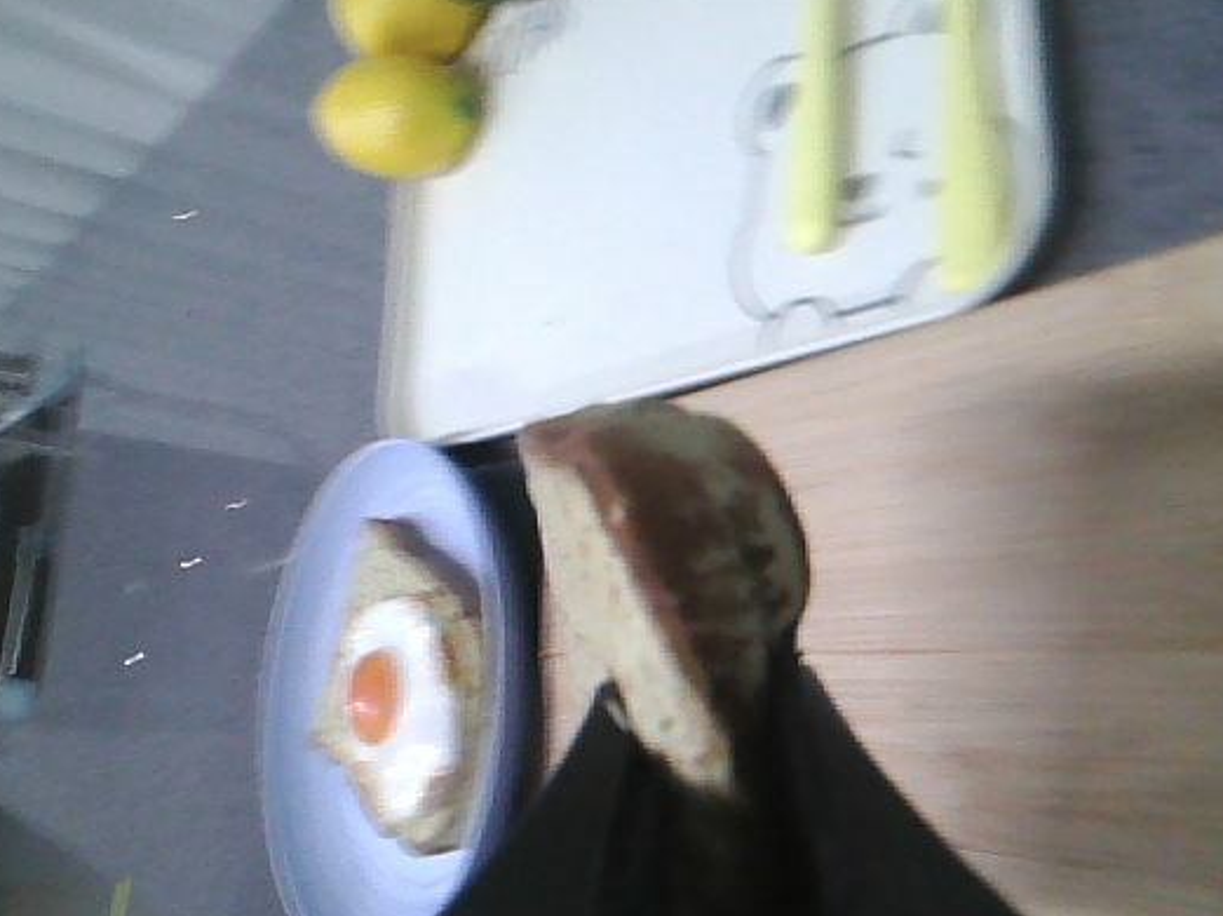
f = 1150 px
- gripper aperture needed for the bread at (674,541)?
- 0.023 meters.
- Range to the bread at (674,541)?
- 0.098 meters.
